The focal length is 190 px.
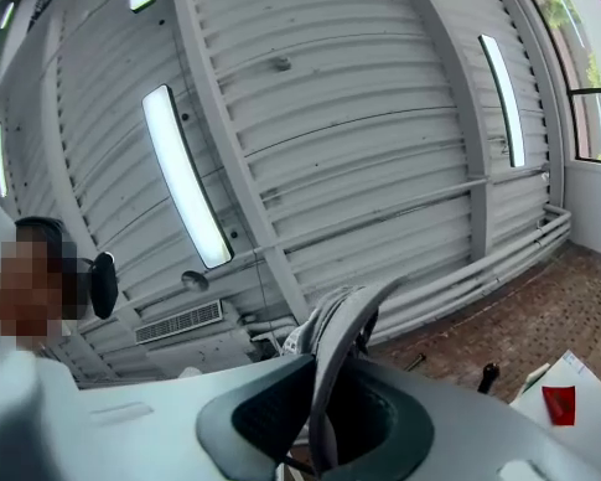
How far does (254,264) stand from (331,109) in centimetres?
134.8

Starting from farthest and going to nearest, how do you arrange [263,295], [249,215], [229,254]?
[263,295]
[249,215]
[229,254]

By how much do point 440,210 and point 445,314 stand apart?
3.147 feet

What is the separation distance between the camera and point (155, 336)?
57.24 inches

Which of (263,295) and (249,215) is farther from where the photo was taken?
(263,295)

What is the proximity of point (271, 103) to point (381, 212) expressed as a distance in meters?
1.178

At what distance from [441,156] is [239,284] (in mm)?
2089

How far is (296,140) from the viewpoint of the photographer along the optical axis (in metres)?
1.309

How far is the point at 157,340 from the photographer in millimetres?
1470

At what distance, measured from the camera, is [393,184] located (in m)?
1.378

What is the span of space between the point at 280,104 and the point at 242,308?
1.732m

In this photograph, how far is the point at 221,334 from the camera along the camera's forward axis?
4.681 ft

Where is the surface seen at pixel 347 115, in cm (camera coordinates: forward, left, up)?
(125.0, -32.4, 93.0)

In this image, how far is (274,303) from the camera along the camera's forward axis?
167.7cm

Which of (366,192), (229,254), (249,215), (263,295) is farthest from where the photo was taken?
(263,295)

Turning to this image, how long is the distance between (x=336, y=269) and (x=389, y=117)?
4.338ft

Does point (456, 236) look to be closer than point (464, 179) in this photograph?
No

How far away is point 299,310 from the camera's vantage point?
150.4cm

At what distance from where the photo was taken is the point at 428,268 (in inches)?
62.42

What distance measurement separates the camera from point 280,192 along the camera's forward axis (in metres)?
1.411

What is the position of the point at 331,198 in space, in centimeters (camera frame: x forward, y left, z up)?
(142.1, -23.3, 32.2)

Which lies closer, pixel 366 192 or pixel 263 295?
pixel 366 192

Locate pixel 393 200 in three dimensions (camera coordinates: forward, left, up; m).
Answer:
(1.414, -0.747, 0.344)
